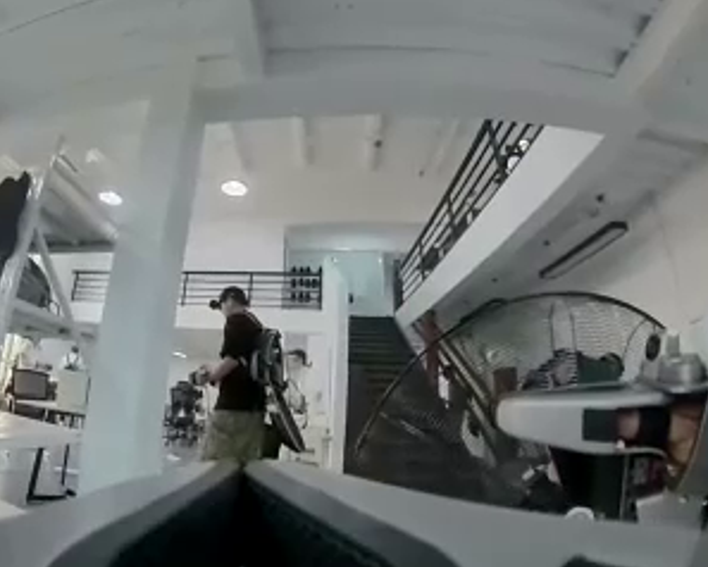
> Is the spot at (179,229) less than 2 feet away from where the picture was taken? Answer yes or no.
No
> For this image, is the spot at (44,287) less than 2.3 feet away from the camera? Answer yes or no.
No
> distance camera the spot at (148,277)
Around 3.8 feet.
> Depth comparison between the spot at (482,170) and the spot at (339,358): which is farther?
The spot at (482,170) is farther.
